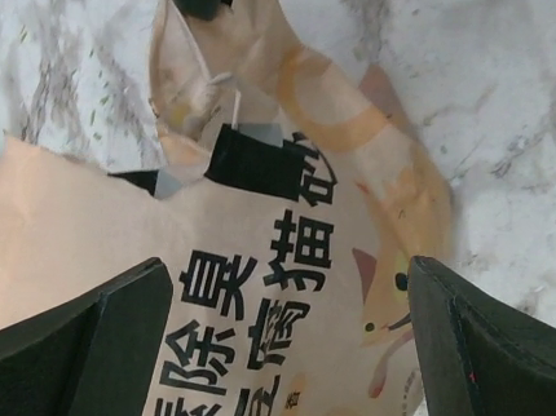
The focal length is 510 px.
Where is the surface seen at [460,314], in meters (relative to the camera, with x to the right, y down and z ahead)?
(0.036, 0.021, 0.098)

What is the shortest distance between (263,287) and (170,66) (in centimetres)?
8.2

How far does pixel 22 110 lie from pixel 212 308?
1.185 feet

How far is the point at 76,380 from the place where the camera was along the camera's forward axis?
0.092 metres

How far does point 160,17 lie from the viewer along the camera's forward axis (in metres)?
0.176

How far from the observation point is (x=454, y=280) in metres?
0.118

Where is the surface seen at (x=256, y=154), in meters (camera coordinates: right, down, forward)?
(-0.007, -0.018, 0.170)

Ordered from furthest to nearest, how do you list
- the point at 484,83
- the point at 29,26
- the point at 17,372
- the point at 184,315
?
the point at 29,26 > the point at 484,83 > the point at 184,315 > the point at 17,372

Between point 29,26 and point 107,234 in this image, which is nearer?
point 107,234

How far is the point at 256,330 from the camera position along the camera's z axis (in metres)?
0.171

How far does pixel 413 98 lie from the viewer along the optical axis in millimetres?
326

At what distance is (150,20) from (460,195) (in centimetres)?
26.7

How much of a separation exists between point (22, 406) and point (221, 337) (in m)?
0.093

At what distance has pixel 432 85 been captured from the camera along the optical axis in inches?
12.63

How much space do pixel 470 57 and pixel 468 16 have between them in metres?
0.026

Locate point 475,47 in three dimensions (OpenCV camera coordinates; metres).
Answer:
(0.124, -0.102, 0.310)

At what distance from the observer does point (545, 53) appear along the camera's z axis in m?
0.296

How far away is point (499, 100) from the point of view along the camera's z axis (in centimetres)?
30.6

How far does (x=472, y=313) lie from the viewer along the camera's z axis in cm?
9.6

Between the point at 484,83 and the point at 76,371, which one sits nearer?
the point at 76,371

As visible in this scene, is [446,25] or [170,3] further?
[446,25]

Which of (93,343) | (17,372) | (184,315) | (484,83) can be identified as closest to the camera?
(17,372)
